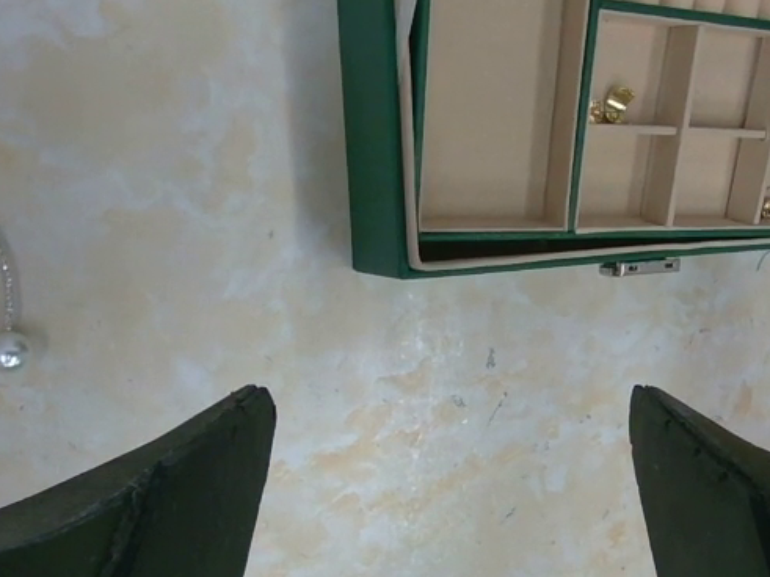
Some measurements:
the green box at x=377, y=113 sideways correction: 2.7 centimeters to the left
TCP advance needed to reach the green box at x=377, y=113: 13.6 centimeters
